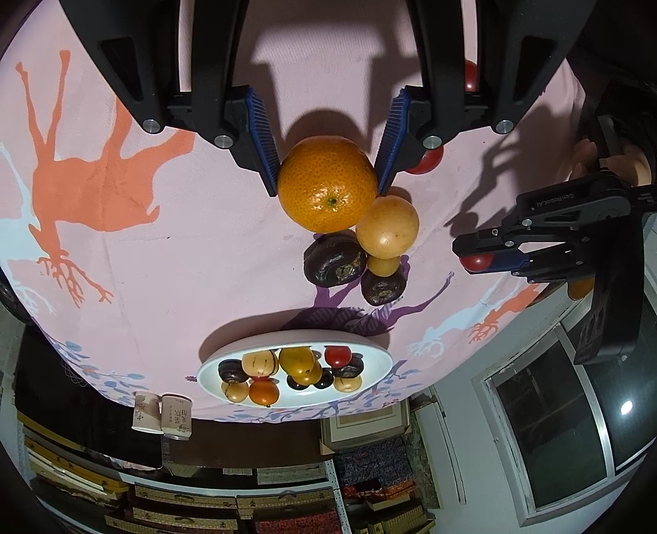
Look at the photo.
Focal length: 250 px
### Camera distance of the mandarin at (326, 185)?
~10.1cm

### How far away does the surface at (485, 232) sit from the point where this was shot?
~15.6cm

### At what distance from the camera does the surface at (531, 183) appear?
~18.5cm

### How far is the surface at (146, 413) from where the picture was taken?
~32.7cm

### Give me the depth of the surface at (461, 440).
~106.0cm

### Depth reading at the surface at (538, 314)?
~93.7cm

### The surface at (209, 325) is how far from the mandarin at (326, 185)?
~20.6cm

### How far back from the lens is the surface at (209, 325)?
~23.4cm

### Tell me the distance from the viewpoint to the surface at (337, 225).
~11.6cm

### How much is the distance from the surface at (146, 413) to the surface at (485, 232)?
~59.8cm

